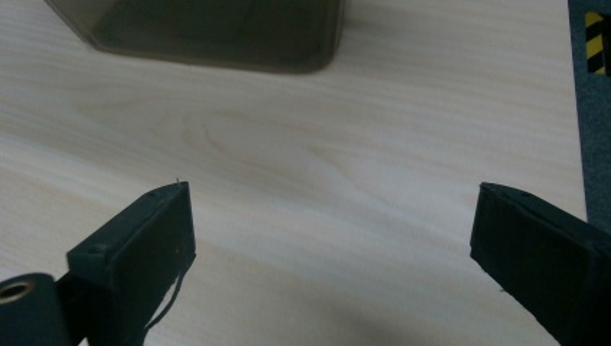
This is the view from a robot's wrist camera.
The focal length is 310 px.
Looking at the spot at pixel x=415, y=232 and the spot at pixel x=391, y=146, the one further back is the spot at pixel x=391, y=146.
The table near x=346, y=152 appears at a camera distance of 18.0 centimeters.
Comparing the spot at pixel x=110, y=212 and the lidded storage box near x=216, y=33, the more distant object is the lidded storage box near x=216, y=33.
The depth at the spot at pixel x=107, y=136 is 19.3 centimeters.
Depth comparison of the spot at pixel x=499, y=182 and the spot at pixel x=247, y=90: the farther is the spot at pixel x=247, y=90.
In camera coordinates, the spot at pixel x=348, y=61 has a depth of 21.7 centimeters.
The straight-line distance between the table near x=346, y=152 and the lidded storage box near x=216, y=33 is 11.1 centimeters.
As the crow flies, the spot at pixel x=499, y=182 to the spot at pixel x=107, y=136 is 23.0 centimeters.
